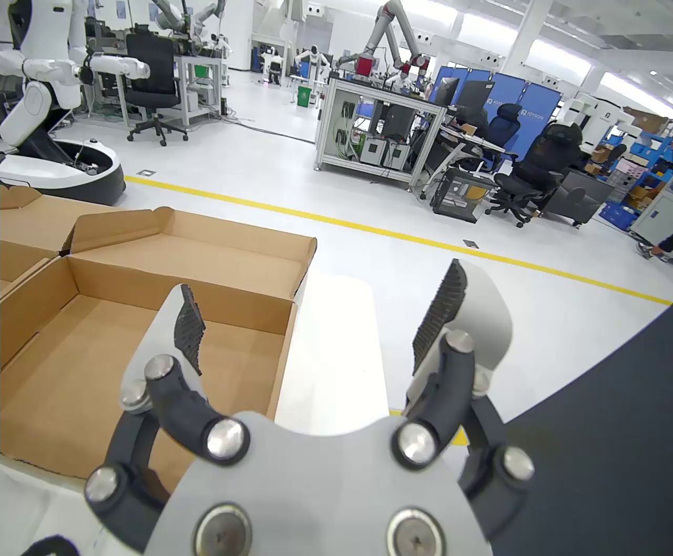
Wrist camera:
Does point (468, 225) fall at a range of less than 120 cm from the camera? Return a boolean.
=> False
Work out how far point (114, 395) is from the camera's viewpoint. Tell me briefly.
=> Depth: 27 cm.
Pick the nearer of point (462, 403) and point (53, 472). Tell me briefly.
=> Closer: point (462, 403)
